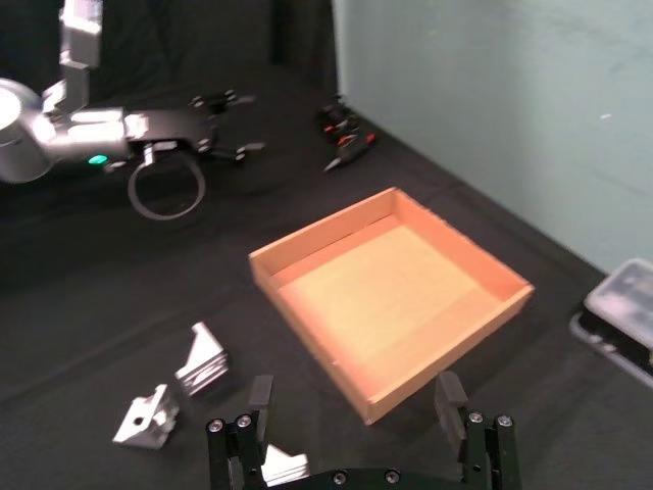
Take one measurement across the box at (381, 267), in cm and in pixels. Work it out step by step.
Actual size: about 20.6 cm
Edges: (338, 212), (454, 362)
Size in the image = sqrt((454 - 338)^2 + (362 - 212)^2) = 190 px
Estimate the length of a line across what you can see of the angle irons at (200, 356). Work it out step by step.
Actual size: about 4.2 cm
Edges: (175, 374), (219, 343)
Size in the image = sqrt((219 - 175)^2 + (374 - 343)^2) = 54 px
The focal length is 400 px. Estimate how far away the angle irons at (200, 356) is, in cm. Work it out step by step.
Distance = focal length * actual size / size in the image = 400 * 4.2 / 54 = 31.1 cm
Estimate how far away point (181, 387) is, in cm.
35.4
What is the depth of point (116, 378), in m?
0.361
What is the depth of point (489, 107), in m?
0.818
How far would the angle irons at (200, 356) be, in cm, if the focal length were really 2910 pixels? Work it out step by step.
Distance = focal length * actual size / size in the image = 2910 * 4.2 / 54 = 226.3 cm
